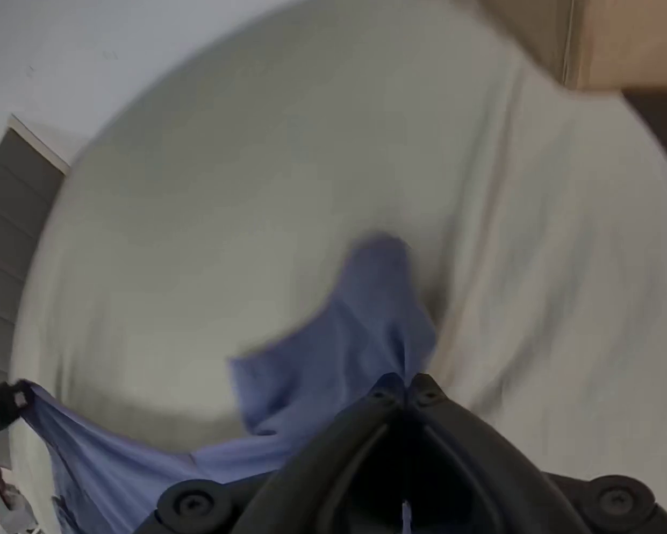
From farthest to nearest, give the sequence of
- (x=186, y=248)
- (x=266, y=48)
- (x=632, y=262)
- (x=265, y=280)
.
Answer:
(x=266, y=48)
(x=186, y=248)
(x=265, y=280)
(x=632, y=262)

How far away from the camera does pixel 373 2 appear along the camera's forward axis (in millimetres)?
377

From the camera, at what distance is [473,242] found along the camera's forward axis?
17.2 centimetres

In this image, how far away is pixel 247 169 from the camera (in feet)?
0.952

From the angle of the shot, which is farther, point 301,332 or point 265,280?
point 265,280

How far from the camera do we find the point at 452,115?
0.710 ft

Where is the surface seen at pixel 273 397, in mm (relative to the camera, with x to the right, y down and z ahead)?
(-41, 82, 183)

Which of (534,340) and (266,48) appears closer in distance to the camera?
(534,340)

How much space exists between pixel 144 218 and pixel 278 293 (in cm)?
25.9

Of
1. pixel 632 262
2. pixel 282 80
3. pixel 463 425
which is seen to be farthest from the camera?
pixel 282 80

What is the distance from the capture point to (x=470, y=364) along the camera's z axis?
0.149 m

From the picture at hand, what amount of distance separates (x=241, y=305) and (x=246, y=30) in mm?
658

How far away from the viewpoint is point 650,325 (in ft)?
0.349

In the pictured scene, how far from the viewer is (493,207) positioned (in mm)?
175

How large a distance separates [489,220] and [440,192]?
0.040m

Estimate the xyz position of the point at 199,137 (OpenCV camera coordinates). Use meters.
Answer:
(-0.189, -0.167, 0.372)

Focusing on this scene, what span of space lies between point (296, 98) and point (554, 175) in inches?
10.85

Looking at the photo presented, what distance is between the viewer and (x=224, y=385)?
0.209 m

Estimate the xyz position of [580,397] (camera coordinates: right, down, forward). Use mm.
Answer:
(126, 74, 115)

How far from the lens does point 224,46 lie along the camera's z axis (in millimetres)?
552

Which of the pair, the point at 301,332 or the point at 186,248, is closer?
the point at 301,332

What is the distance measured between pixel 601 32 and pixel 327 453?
305 millimetres

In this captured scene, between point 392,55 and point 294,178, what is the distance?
18.5cm
